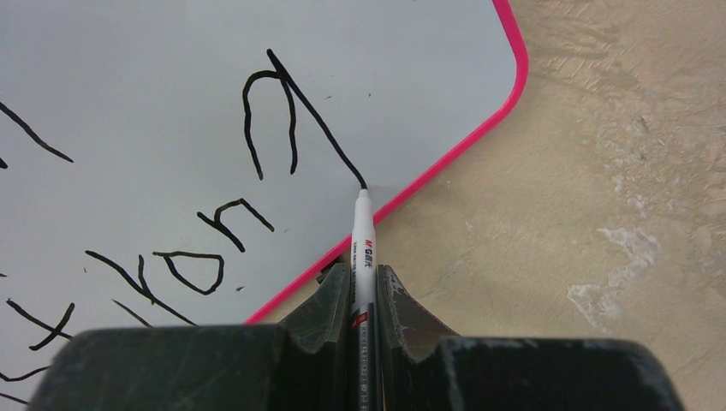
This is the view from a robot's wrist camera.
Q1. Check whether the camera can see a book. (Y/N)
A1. N

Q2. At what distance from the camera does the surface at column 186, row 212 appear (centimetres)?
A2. 16.4 cm

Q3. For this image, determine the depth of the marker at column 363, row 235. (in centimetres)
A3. 14.9 cm

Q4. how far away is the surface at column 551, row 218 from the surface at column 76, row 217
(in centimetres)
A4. 22.9 cm

